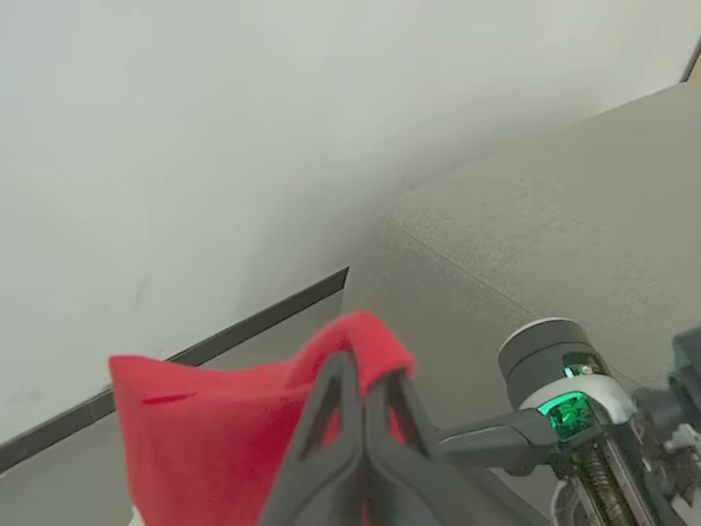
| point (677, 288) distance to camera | 630 mm |
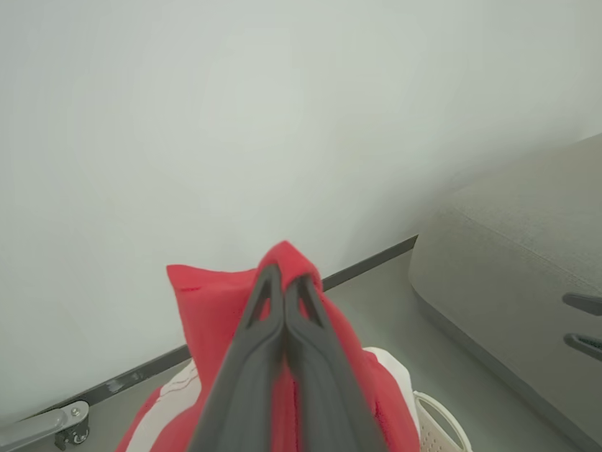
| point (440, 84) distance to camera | 822 mm |
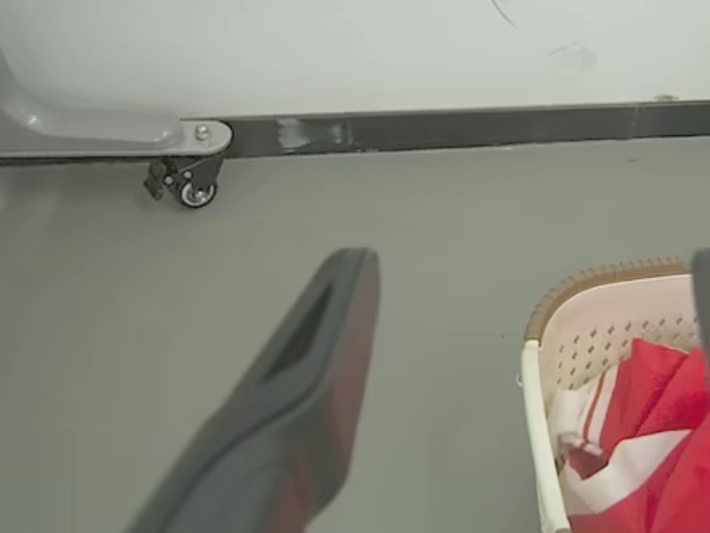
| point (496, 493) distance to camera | 568 mm |
